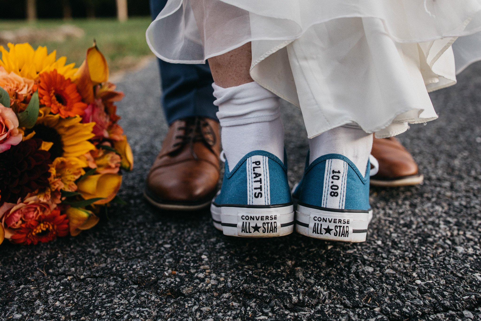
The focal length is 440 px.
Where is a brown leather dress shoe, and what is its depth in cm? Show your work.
Location: (186, 166)
Endpoints: (168, 209), (205, 118)
Span in pixels = √((205 - 168)² + (209 - 118)²) = 98 px
Real span ≈ 12.6 cm
Distance from the camera = focal length · real span / span in pixels = 440 · 12.6 / 98 = 56.6 cm
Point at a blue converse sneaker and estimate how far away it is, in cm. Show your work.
Location: (333, 200)
Endpoints: (327, 155), (338, 239)
Span in pixels = √((338 - 327)² + (239 - 155)²) = 85 px
Real span ≈ 8.1 cm
Distance from the camera = focal length · real span / span in pixels = 440 · 8.1 / 85 = 41.9 cm
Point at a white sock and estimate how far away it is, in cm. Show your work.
Location: (248, 120)
Endpoints: (234, 87), (281, 160)
Span in pixels = √((281 - 234)² + (160 - 87)²) = 87 px
Real span ≈ 8.7 cm
Distance from the camera = focal length · real span / span in pixels = 440 · 8.7 / 87 = 44.0 cm
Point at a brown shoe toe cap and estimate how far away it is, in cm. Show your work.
Location: (183, 181)
Endpoints: (146, 184), (218, 178)
Span in pixels = √((218 - 146)² + (184 - 178)²) = 72 px
Real span ≈ 8.8 cm
Distance from the camera = focal length · real span / span in pixels = 440 · 8.8 / 72 = 53.8 cm
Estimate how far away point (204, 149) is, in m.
0.598
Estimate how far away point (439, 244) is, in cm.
47.1
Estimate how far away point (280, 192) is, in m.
0.425
